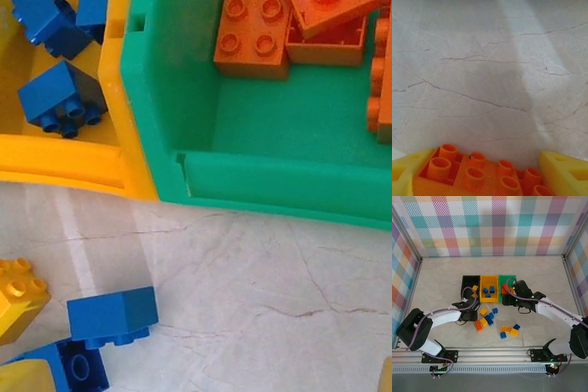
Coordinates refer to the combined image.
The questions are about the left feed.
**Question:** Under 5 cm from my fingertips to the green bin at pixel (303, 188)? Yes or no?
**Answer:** no

